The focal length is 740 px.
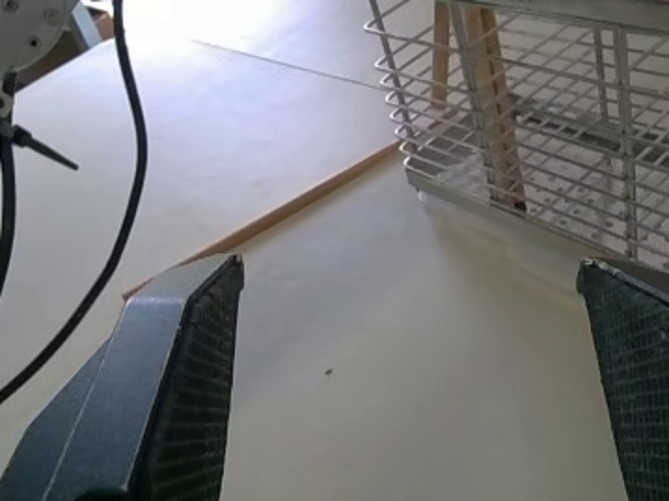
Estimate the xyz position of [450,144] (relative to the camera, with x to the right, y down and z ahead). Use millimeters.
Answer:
(66, -61, 422)

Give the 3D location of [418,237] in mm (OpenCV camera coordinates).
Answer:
(44, -7, 390)

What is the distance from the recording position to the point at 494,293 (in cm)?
34.3

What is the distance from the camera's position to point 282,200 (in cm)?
45.6

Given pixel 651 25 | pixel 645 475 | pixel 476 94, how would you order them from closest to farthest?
1. pixel 645 475
2. pixel 651 25
3. pixel 476 94

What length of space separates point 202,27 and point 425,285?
487 mm

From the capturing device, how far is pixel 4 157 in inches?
11.25

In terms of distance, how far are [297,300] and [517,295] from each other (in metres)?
0.11

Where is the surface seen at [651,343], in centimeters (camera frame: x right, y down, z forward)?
(3.5, 1.0, 8.3)

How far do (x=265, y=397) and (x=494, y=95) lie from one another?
17.4cm

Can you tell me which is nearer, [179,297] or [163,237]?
[179,297]

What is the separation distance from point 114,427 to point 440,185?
1.153 ft

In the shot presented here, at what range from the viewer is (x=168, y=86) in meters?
0.65

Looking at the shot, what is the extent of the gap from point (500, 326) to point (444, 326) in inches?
0.98

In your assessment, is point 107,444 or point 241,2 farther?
point 241,2

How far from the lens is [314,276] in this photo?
39.1 cm

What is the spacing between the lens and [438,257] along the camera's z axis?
1.221 ft

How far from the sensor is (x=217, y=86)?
61.8cm

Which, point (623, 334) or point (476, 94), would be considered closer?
point (623, 334)

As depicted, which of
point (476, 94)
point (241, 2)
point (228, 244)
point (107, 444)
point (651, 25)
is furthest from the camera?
point (241, 2)

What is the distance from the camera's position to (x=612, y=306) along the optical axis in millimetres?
94

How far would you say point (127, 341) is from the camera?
7.3 centimetres

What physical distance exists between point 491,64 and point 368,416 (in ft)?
0.55
